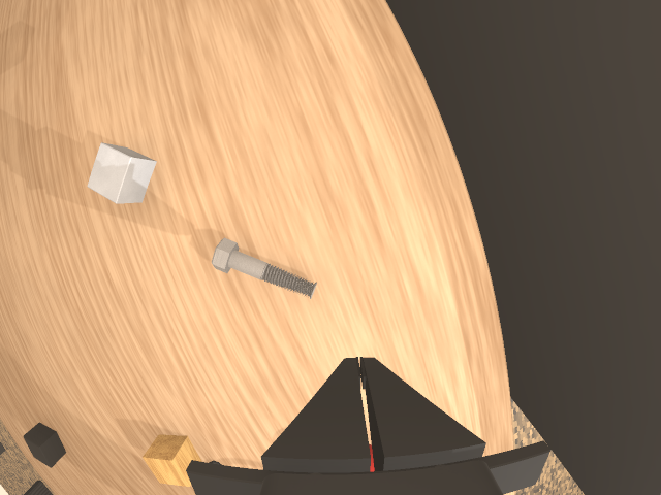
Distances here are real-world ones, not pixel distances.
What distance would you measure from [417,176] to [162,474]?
1.400 ft

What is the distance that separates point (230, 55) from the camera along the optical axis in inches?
9.59

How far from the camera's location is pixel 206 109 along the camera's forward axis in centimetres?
25.2

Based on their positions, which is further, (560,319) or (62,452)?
(62,452)

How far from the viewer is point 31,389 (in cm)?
32.0

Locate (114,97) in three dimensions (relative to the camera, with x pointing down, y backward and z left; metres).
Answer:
(-0.157, -0.251, 0.226)

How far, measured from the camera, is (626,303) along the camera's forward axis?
0.600ft

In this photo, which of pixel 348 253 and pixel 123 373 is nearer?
pixel 348 253

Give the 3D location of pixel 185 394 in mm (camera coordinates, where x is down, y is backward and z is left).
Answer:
(162, -298, 160)

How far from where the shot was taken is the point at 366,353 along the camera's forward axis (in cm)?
28.2

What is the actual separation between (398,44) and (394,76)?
34 millimetres

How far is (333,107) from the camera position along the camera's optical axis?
0.25m

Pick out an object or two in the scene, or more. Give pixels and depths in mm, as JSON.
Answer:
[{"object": "bolt", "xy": [257, 268], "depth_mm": 252}, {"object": "block", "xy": [121, 173], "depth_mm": 221}, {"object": "cube", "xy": [44, 444], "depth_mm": 294}]

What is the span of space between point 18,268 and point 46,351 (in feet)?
0.40

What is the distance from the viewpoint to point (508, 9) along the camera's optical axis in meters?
0.19

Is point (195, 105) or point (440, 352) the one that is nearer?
point (195, 105)

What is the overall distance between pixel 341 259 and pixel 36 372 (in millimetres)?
503

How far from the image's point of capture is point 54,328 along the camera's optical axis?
0.971 feet
